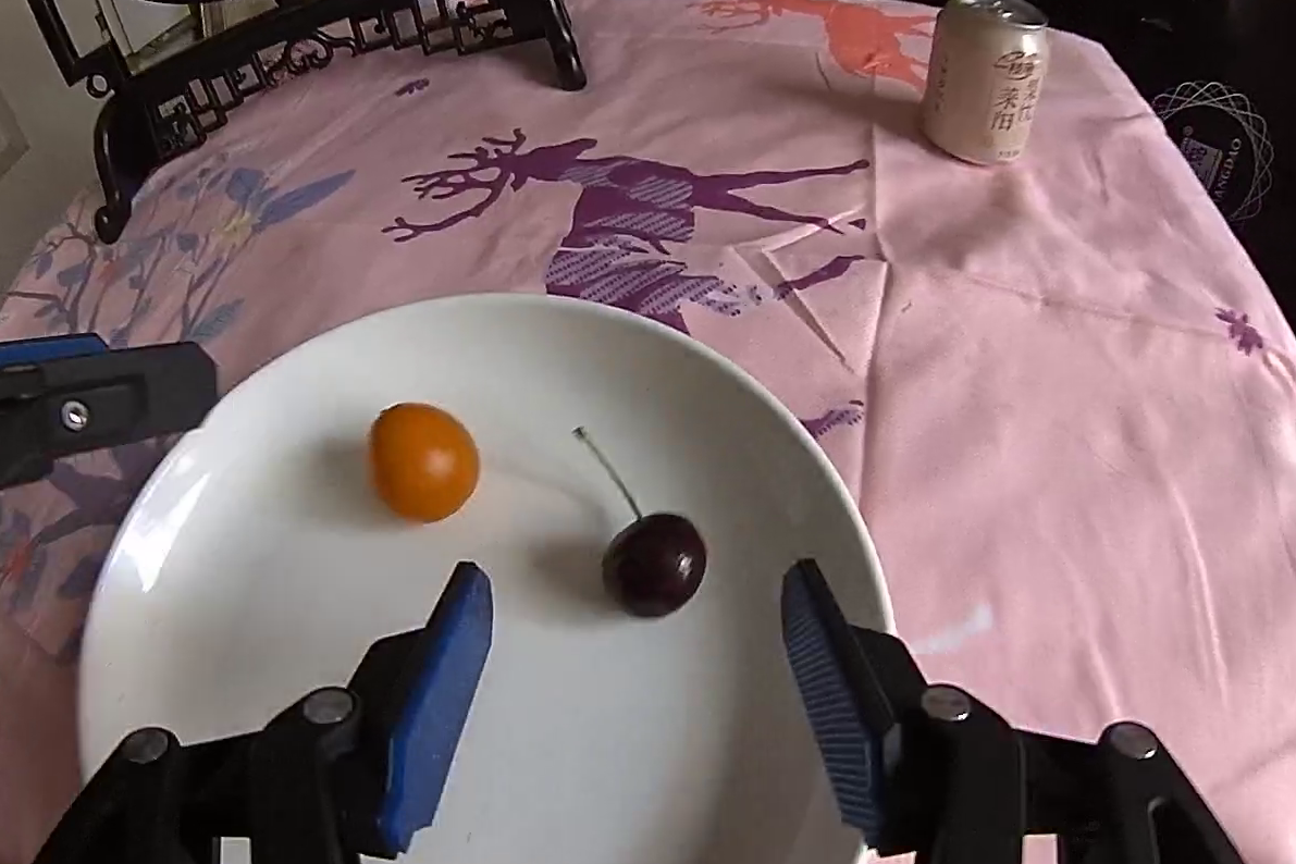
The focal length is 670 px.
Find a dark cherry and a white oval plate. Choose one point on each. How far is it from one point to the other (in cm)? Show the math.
Dark cherry: pixel (652, 568), depth ≈ 17.4 cm
White oval plate: pixel (634, 853), depth ≈ 14.9 cm
Offset in the image plane ≈ 7.6 cm
Depth offset = 17.4 - 14.9 = 2.5 cm
Distance = √(offset in the image plane² + depth offset²) = √(7.6² + 2.5²) = 8.0 cm
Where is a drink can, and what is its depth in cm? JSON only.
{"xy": [990, 37], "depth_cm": 26.2}
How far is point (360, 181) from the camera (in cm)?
35.0
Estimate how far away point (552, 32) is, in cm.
39.4
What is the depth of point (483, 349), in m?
0.232
